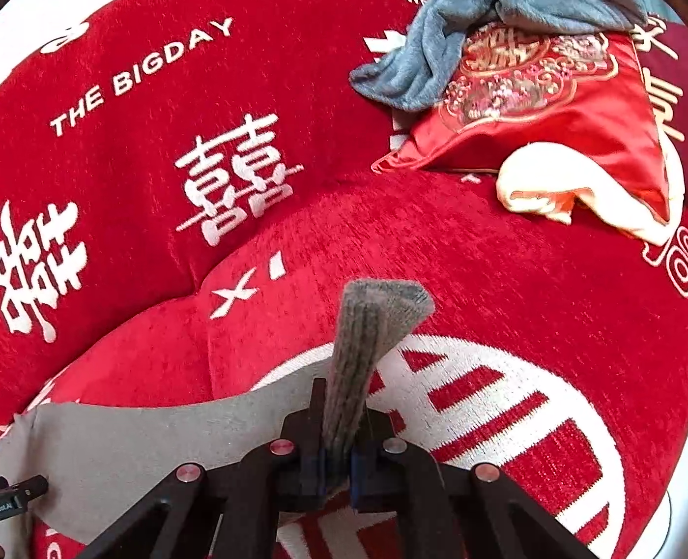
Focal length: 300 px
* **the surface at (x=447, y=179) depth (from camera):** 29.8 centimeters
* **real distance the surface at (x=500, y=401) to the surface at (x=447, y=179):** 24.0 centimeters
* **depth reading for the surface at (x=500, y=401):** 12.9 centimeters
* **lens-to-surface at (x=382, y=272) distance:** 23.6 centimeters
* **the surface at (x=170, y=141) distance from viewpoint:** 31.9 centimeters
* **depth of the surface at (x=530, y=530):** 4.1 centimeters
